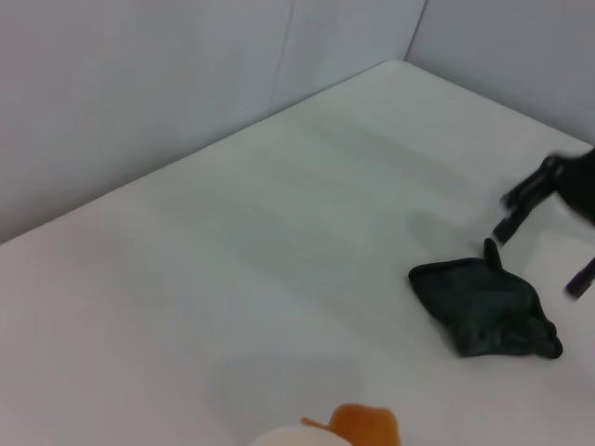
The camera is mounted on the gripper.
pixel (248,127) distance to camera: 65 centimetres
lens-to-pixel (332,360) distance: 42 centimetres
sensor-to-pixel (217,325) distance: 42 centimetres
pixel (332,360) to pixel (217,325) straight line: 9 centimetres
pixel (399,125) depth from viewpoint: 75 centimetres
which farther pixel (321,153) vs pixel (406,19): pixel (406,19)
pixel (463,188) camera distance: 66 centimetres
